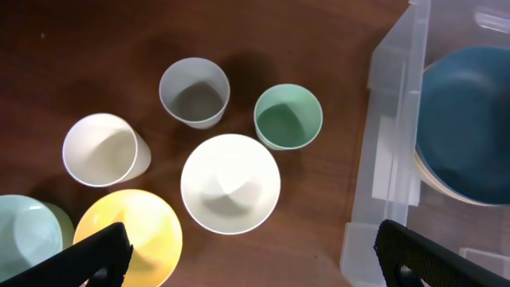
> If a vertical crop line were drawn between the white cup at (x=105, y=150) and the green cup at (x=288, y=112), which side, right or left, should you keep to retain the green cup at (x=288, y=112)?
Right.
> Someone sees this photo reflected in a mirror. Which half, right or left, should they look at to find the white cup at (x=105, y=150)?
Right.
